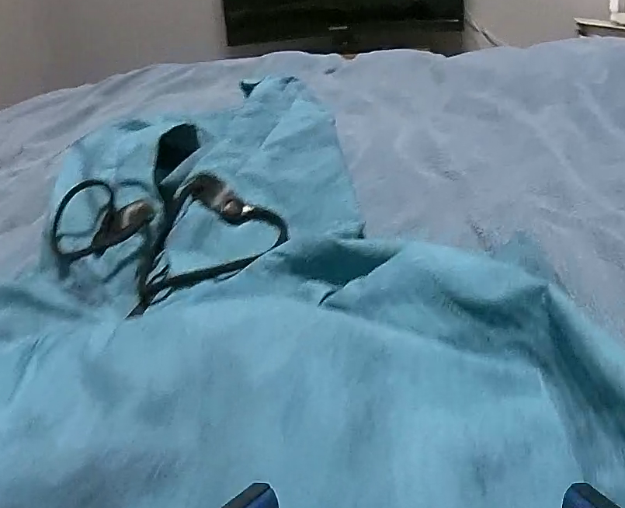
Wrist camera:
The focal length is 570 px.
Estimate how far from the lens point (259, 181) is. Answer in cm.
Around 47.6 cm.
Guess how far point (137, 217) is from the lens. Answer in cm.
Around 44.8 cm.
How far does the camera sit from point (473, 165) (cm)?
Around 51.9 cm.
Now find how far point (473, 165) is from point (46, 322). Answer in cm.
Around 38.2 cm.
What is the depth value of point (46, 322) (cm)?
Around 37.6 cm.
